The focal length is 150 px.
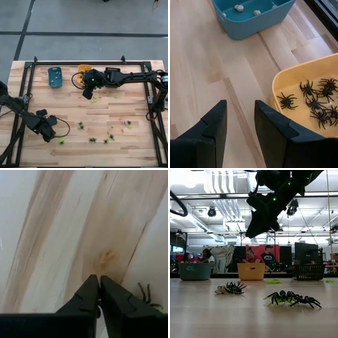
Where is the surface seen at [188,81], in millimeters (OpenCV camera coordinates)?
(-116, -4, 255)

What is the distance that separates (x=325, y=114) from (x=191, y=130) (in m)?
0.240

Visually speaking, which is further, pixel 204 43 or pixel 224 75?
pixel 204 43

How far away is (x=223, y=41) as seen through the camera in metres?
0.297

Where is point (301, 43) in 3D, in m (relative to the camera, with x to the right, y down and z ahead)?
(0.091, -0.080, 0.316)

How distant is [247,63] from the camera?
284 mm

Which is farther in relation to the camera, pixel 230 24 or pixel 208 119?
pixel 230 24

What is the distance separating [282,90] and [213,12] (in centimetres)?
22.7

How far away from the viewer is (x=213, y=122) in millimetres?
70

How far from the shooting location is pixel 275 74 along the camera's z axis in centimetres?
28.2

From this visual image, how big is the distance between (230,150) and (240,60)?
0.157 meters

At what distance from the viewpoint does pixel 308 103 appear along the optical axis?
26.1 centimetres

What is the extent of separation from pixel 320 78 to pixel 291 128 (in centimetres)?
23.3

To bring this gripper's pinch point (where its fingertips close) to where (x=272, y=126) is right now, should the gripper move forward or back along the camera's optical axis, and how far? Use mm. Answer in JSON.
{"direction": "back", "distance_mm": 33}

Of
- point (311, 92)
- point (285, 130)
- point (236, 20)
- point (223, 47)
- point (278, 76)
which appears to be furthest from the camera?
point (236, 20)

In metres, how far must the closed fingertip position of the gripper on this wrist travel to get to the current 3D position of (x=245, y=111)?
0.143

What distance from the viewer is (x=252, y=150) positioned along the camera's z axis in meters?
0.228

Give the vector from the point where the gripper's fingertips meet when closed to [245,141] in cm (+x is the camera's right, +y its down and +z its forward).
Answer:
(-0.5, 7.0, 12.2)

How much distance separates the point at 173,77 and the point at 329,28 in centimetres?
32.2

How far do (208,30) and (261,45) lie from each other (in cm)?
11.4

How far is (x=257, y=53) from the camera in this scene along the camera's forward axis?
0.968 feet

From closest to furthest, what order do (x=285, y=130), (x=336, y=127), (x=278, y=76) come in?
(x=285, y=130), (x=278, y=76), (x=336, y=127)

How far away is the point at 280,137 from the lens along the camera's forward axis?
69mm

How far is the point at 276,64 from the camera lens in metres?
0.291

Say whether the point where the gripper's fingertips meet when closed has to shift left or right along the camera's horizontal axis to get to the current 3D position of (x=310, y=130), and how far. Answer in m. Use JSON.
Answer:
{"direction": "right", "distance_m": 0.032}

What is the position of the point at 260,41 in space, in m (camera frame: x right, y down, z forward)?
(0.012, -0.084, 0.307)

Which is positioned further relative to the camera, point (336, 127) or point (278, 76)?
point (336, 127)
